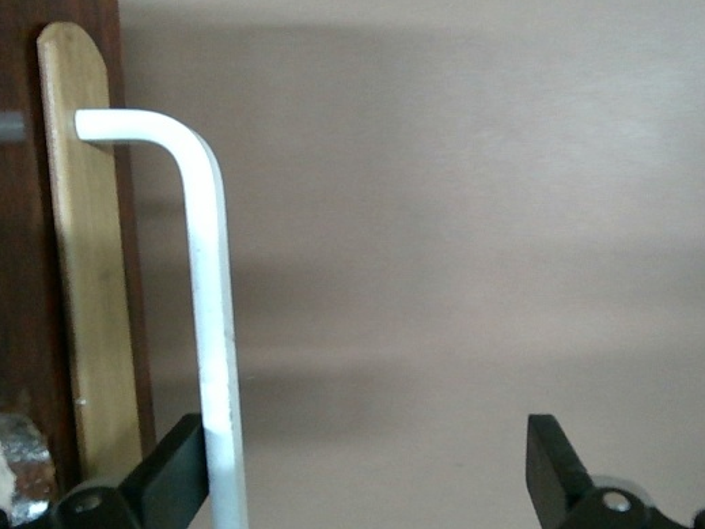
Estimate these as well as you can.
With respect to the fingers, the white bar handle is located on the left.
To line up on the white bar handle, the camera view shows the gripper should go up.
